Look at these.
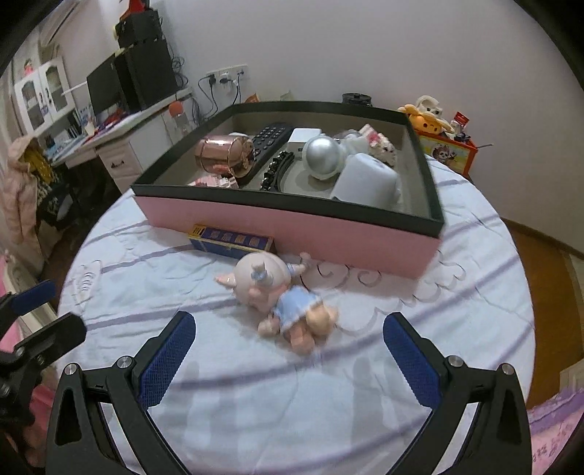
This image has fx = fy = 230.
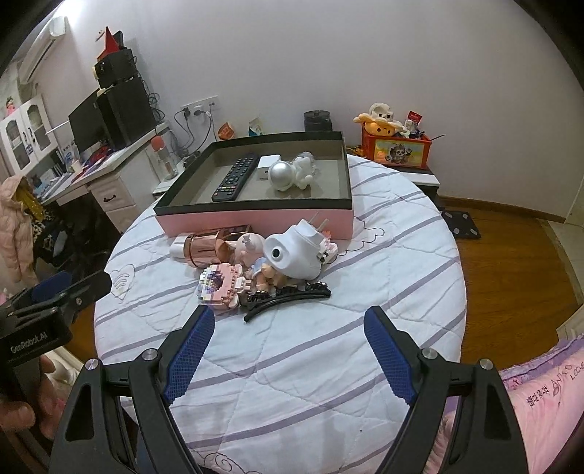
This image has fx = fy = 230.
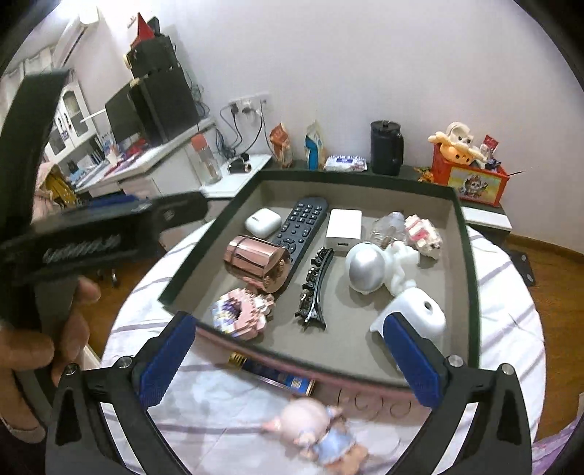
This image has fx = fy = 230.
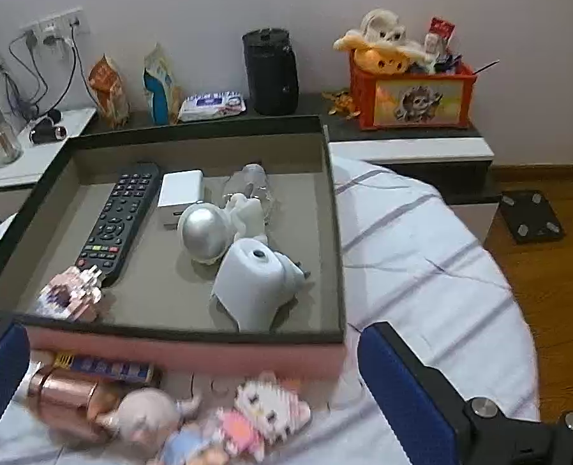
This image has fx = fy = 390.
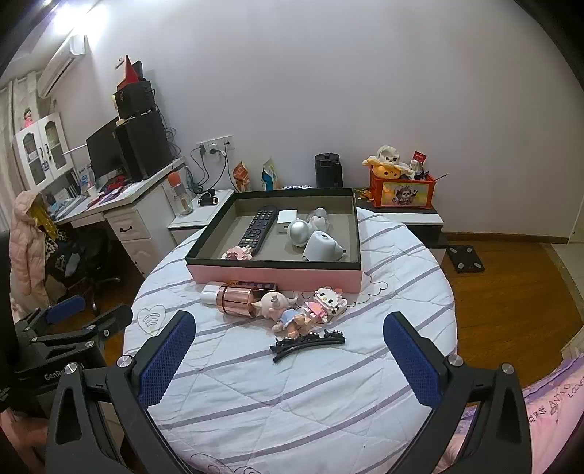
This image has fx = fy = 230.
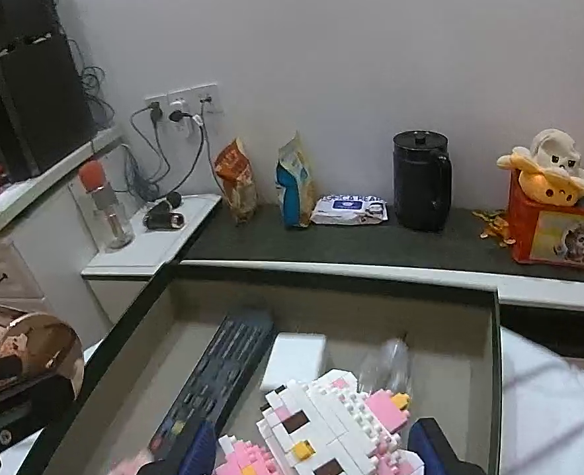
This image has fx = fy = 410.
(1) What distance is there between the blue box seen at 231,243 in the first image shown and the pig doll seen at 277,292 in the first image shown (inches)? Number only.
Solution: 2.4
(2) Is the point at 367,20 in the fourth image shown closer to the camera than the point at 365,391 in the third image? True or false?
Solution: False
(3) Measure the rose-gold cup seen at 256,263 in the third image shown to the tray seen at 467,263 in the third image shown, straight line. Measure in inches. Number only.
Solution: 7.9
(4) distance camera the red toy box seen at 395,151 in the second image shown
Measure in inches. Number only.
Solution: 35.2
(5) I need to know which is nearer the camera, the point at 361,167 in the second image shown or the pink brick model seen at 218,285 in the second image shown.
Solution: pink brick model seen at 218,285 in the second image shown
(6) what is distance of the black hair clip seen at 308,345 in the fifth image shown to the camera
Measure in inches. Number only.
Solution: 10.3
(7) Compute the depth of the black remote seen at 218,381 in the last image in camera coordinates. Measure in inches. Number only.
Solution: 11.0
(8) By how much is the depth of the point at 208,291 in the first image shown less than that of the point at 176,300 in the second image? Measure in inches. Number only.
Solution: 3.0
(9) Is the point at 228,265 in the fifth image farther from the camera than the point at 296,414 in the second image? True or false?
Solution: True
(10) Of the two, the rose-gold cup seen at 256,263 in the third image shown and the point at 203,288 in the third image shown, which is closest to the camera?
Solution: rose-gold cup seen at 256,263 in the third image shown
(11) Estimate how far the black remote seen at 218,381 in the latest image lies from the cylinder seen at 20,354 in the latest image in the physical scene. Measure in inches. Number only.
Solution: 7.0
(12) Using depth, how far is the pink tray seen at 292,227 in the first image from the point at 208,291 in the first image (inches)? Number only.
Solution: 3.2
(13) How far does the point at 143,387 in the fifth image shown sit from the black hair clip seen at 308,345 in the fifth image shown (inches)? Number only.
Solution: 9.0
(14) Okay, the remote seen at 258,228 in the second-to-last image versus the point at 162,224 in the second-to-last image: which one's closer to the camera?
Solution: remote seen at 258,228 in the second-to-last image
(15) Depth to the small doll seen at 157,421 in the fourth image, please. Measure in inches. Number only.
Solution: 8.0
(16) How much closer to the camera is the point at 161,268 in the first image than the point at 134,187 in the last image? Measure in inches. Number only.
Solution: 42.9
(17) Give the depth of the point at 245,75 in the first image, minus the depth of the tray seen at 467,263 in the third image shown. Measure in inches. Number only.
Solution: 28.0
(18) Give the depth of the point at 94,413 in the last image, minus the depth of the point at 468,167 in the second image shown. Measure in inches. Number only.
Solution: -31.0
